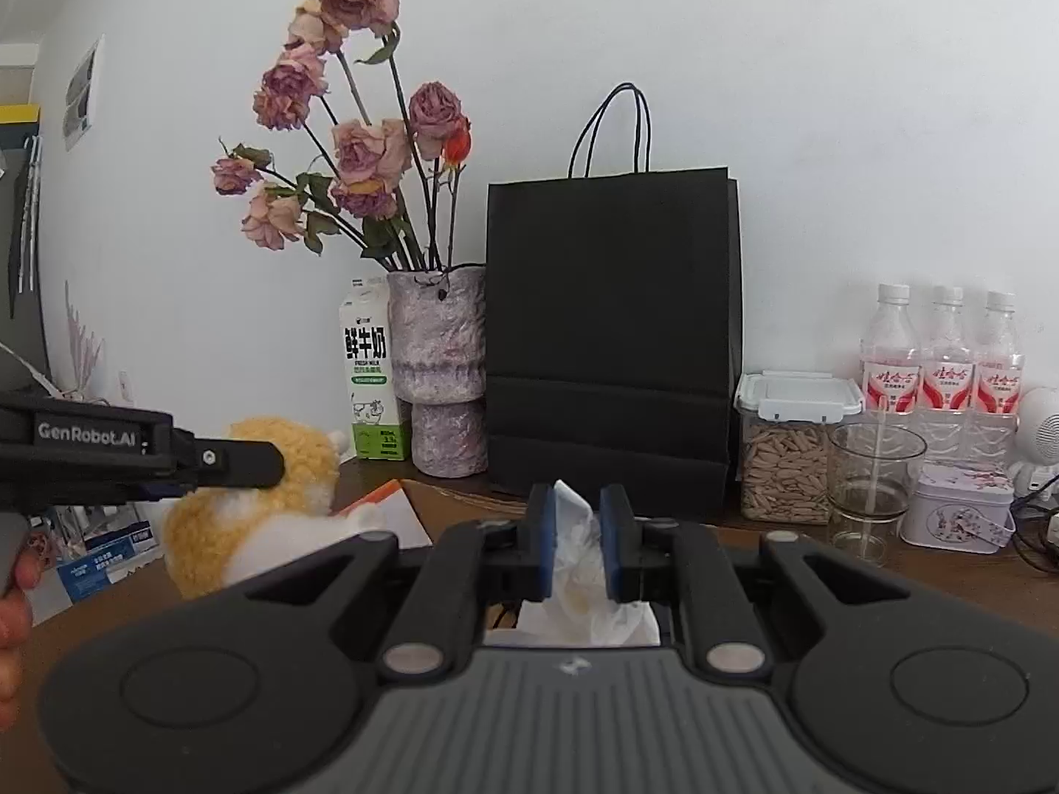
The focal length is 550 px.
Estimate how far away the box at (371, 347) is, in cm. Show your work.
Actual size ≈ 23.5 cm
Edge pixels: (364, 279), (385, 459)
Apparent size = √((385 − 364)² + (459 − 279)²) = 181 px
Distance = focal length × actual size / apparent size = 550 × 23.5 / 181 = 71.4 cm
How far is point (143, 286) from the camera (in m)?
1.073
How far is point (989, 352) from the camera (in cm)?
44.1
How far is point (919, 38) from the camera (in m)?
0.428
